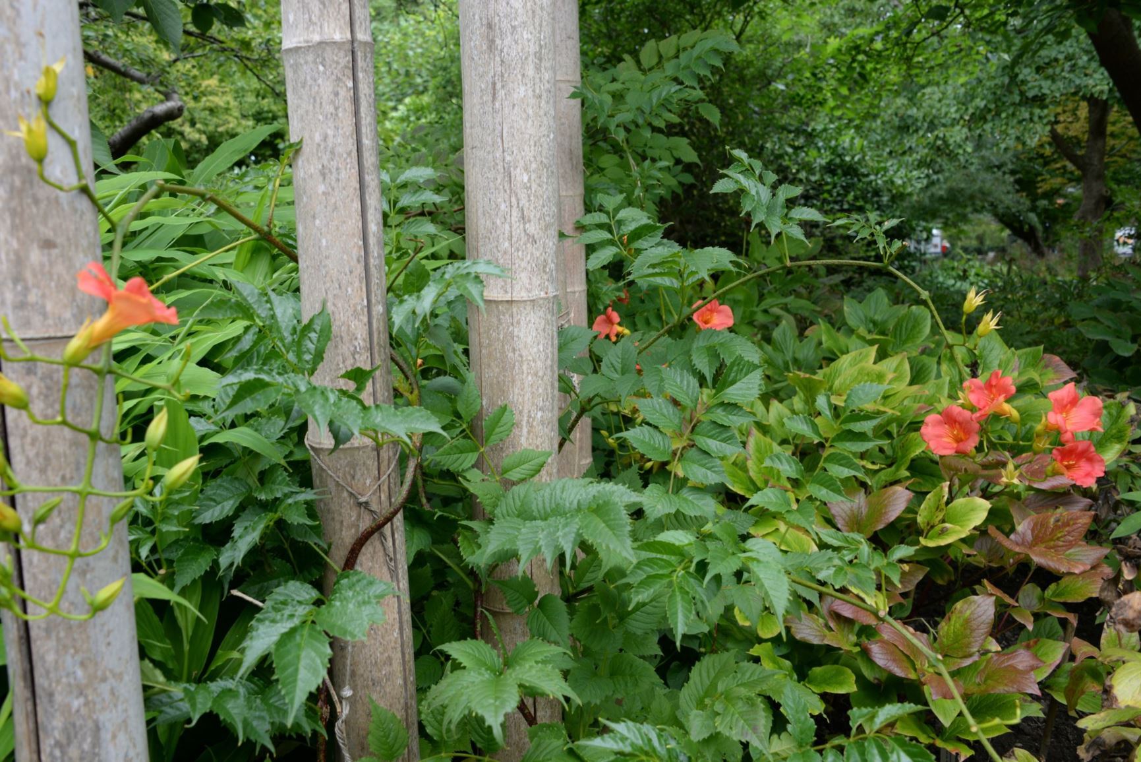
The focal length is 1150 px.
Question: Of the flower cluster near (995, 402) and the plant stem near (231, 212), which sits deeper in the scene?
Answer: the flower cluster

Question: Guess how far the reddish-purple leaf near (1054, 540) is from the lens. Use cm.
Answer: 148 cm

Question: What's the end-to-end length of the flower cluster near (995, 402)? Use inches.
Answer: 9 in

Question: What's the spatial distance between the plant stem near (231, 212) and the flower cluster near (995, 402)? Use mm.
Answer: 1016 mm

